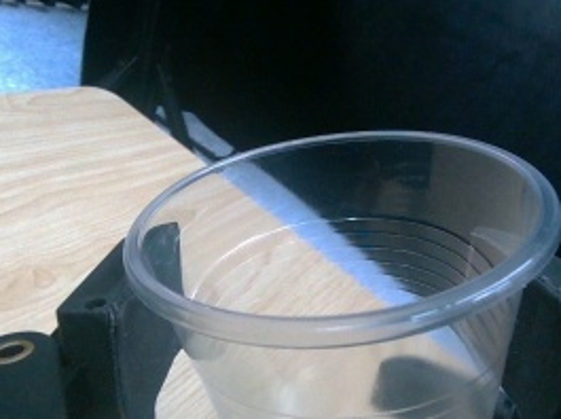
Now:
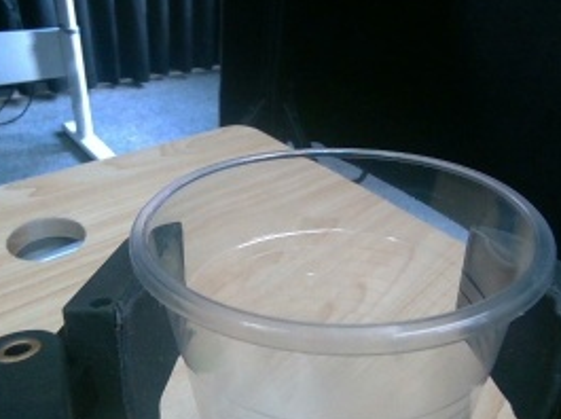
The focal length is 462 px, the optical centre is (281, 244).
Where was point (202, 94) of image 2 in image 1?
[65, 34]
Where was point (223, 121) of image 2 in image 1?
[85, 73]
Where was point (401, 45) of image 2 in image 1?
[284, 30]
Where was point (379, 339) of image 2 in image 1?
moved
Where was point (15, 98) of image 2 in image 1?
out of view
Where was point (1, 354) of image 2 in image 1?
on the gripper
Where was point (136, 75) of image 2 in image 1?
out of view
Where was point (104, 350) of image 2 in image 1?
on the gripper
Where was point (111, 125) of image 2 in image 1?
out of view
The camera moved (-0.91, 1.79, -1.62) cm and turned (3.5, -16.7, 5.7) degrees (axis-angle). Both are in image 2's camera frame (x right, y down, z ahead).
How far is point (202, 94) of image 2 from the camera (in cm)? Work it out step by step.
In image 1: (65, 34)
Lens distortion: small
Corrected for the turn = (65, 34) rotated by (-3.5, 16.7, -5.7) degrees = (200, 98)
Disparity in y = 98 − 94 = 4 px, too small to triangulate
Depth ≈ 217.1 cm
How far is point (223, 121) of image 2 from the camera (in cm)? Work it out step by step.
In image 1: (85, 73)
Lens distortion: small
Corrected for the turn = (85, 73) rotated by (-3.5, 16.7, -5.7) degrees = (219, 128)
Disparity in y = 128 − 121 = 7 px, too small to triangulate
Depth ≈ 141.1 cm
